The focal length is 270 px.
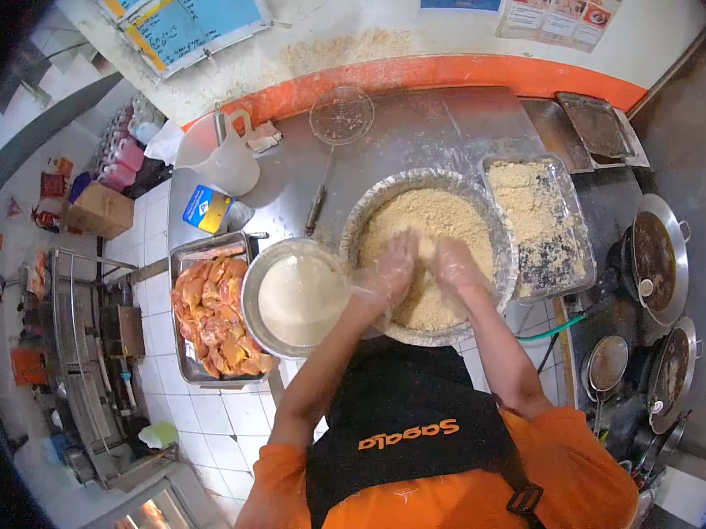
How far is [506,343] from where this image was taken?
34.5 cm

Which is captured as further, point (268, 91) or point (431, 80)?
point (431, 80)

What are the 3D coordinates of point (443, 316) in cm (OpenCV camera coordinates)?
(17.7, 10.4, 50.9)

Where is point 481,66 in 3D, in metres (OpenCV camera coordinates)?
(0.365, -0.597, 0.579)

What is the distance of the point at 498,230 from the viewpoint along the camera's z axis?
495mm

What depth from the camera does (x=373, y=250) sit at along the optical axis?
0.538 metres

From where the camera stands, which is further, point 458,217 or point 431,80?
point 431,80

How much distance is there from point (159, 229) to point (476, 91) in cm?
225.7

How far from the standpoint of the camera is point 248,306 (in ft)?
1.868

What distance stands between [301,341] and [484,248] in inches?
17.64

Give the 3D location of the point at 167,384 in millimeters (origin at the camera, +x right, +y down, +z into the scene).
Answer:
(-1410, 879, 1522)

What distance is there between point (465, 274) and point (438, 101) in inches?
22.45

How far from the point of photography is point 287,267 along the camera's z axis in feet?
2.079

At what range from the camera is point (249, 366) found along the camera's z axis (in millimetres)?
565

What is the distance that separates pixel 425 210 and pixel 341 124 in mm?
347

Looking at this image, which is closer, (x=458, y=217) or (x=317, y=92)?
(x=458, y=217)

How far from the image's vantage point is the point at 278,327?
0.580 meters

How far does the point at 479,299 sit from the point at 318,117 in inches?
24.21

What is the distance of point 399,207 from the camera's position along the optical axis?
558mm

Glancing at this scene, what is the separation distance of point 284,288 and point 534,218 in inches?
25.38

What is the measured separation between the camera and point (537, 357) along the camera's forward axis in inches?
46.54
